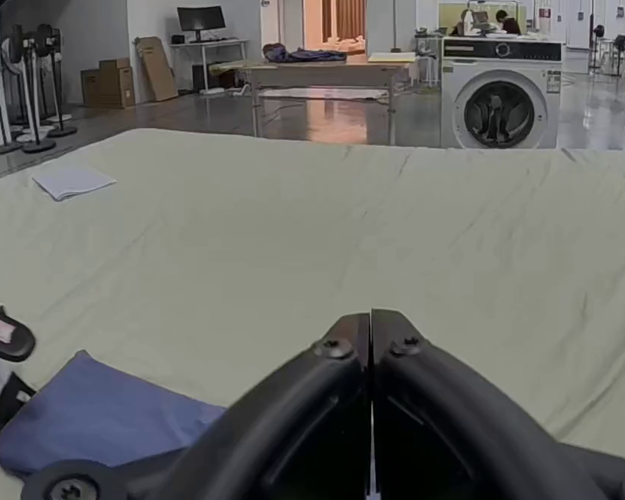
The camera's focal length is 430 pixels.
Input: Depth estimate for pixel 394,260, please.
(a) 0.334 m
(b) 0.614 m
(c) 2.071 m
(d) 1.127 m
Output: b
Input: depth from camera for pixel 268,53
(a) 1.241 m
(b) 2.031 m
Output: b
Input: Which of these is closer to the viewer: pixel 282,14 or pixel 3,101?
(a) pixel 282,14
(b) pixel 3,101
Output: b
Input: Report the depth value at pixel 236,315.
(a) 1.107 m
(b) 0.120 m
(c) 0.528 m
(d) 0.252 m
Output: c
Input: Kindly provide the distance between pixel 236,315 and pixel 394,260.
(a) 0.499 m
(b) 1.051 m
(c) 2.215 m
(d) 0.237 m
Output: d
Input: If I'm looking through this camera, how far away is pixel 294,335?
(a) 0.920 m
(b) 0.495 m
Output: b
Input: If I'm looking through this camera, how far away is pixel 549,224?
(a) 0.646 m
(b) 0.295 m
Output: a
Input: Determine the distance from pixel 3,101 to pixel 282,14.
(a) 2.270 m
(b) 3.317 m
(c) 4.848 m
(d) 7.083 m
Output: c
